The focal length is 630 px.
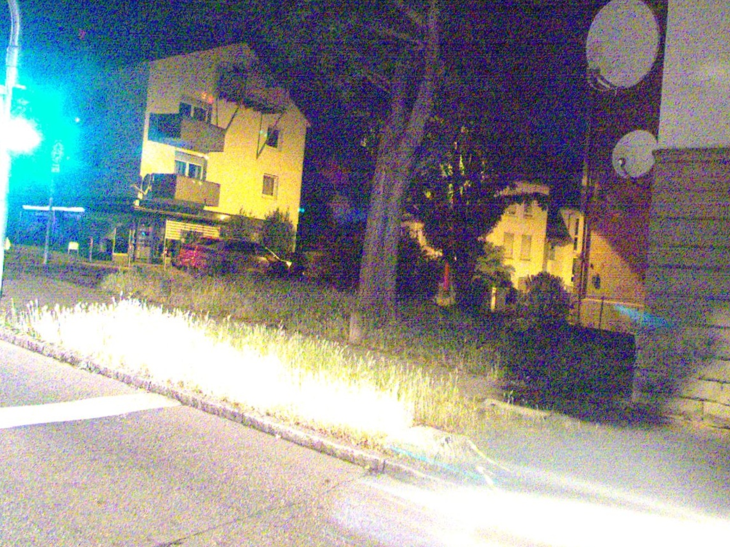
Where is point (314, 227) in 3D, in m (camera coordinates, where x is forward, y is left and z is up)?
(54.06, 4.20, 3.76)

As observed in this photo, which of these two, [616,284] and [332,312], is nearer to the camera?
[332,312]

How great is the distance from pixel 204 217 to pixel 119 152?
8.29 metres

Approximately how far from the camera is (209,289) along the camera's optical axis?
12.8 m

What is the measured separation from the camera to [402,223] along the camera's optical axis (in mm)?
12395

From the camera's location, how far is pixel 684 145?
22.7 ft

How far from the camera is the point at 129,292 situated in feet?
43.1

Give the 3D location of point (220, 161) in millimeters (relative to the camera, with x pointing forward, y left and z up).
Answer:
(33727, 7484, 5639)

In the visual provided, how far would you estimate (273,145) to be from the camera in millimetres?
36984

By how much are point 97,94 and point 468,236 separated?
2155cm

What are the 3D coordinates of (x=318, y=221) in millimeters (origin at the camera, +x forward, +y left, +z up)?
(53725, 3828, 4188)

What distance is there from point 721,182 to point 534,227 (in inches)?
1403

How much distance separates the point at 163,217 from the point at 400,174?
2251cm

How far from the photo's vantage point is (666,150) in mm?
6963

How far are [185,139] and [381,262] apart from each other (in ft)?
68.7

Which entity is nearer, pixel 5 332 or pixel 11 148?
pixel 5 332

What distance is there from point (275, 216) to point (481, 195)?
14494 millimetres

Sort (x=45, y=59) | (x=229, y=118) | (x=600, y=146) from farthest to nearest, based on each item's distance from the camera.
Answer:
(x=45, y=59), (x=229, y=118), (x=600, y=146)

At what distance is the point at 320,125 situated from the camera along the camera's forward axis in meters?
38.7

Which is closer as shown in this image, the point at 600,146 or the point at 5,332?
the point at 5,332

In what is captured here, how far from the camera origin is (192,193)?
30.9 m

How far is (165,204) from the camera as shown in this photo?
1239 inches

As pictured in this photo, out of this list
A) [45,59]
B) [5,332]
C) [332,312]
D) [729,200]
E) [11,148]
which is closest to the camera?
[729,200]
